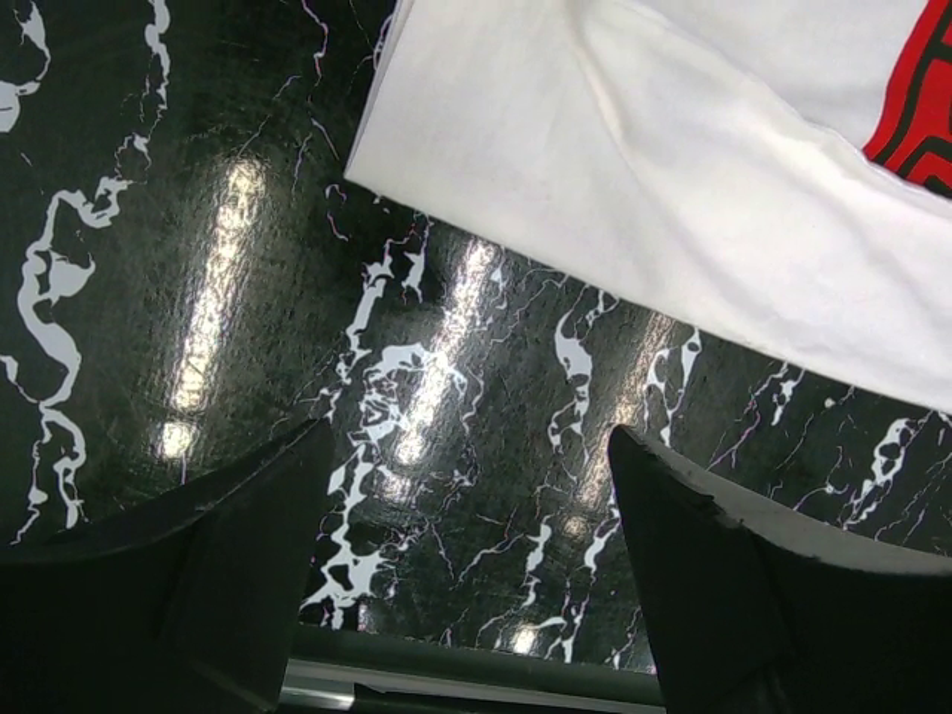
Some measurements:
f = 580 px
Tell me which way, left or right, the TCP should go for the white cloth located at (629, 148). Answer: Easy: right.
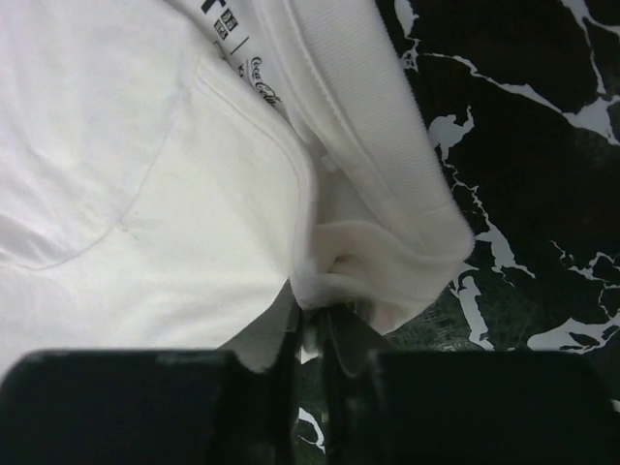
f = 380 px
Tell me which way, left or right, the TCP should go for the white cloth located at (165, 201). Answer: Easy: left.
